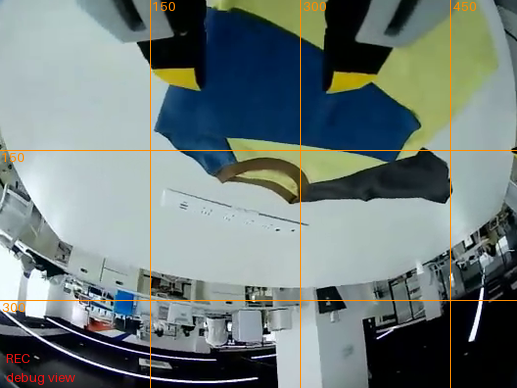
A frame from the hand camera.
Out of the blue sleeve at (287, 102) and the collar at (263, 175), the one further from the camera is the collar.
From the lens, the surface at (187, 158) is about 25.9 cm away.
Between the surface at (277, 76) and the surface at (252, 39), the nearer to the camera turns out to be the surface at (252, 39).
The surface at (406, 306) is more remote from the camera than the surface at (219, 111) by 393.1 cm.
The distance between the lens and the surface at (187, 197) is 32.8 cm.
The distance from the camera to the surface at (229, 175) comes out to 27.8 cm.
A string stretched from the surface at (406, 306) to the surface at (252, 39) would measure 673.7 cm.
